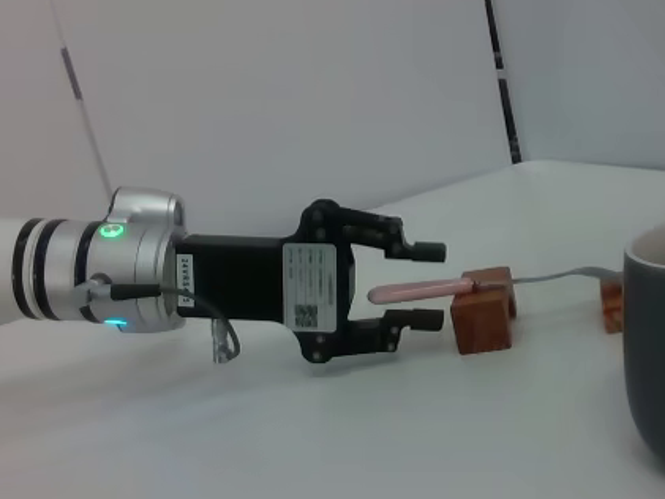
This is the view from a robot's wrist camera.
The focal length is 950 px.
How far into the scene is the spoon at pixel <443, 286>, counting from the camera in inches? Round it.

21 inches.

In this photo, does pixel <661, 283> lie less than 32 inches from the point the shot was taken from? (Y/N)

Y.

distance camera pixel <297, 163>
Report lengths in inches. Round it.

36 inches.

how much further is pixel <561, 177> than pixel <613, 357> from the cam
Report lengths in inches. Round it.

17 inches.

